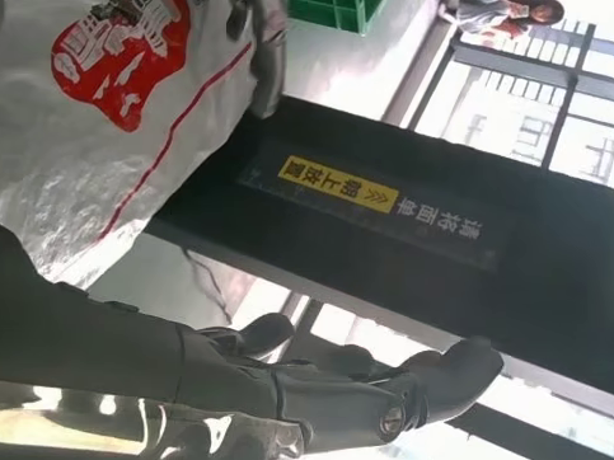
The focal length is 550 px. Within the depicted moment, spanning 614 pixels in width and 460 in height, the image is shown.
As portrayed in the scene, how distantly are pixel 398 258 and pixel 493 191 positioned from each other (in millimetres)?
82

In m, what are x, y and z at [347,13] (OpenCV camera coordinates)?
(0.041, -0.217, 0.542)

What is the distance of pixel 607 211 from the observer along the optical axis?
13.33 inches

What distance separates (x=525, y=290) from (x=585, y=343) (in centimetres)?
4.5

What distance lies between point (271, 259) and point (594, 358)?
0.21 metres

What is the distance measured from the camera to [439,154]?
387 mm

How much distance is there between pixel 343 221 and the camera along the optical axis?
0.38 m

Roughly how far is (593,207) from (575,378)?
114 mm

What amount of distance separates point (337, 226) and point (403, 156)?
7.2 cm

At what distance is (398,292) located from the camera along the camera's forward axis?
0.34 metres

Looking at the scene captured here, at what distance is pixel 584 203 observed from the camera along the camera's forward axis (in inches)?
13.60

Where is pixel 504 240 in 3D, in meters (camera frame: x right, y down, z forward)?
(0.128, 0.007, 0.346)

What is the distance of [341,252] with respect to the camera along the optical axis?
36.7 centimetres

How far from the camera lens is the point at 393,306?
0.34 metres

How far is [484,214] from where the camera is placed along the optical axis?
0.36 metres

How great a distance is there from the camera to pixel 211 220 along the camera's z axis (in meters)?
0.40

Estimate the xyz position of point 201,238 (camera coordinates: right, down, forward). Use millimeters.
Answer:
(-74, 6, 399)

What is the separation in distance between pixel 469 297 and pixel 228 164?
20.5 centimetres
